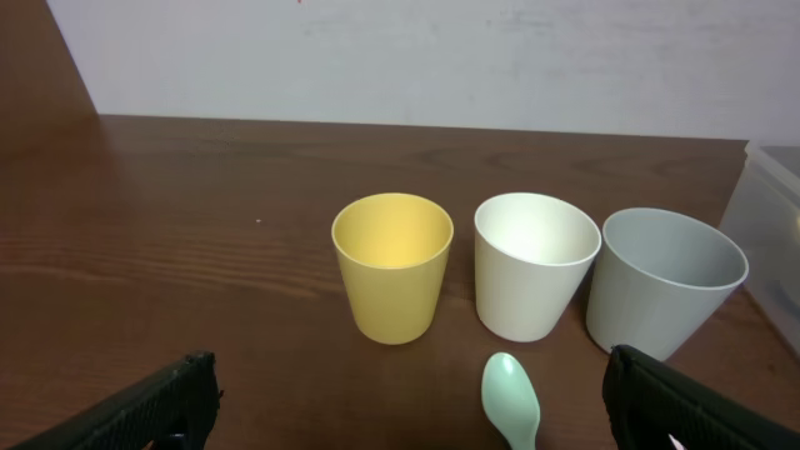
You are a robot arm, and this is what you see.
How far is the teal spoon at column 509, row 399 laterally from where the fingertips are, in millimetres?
64 millimetres right
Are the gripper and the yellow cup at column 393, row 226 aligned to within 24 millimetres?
No
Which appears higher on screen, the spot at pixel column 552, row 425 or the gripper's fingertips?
The gripper's fingertips
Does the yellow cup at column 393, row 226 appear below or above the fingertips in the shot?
Above
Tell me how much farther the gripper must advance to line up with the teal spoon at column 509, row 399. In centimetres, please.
9.9 centimetres
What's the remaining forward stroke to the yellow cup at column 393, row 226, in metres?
0.192 metres
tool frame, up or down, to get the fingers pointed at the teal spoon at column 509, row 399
Down
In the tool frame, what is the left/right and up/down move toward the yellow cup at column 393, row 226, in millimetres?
7 millimetres left; 57 millimetres down
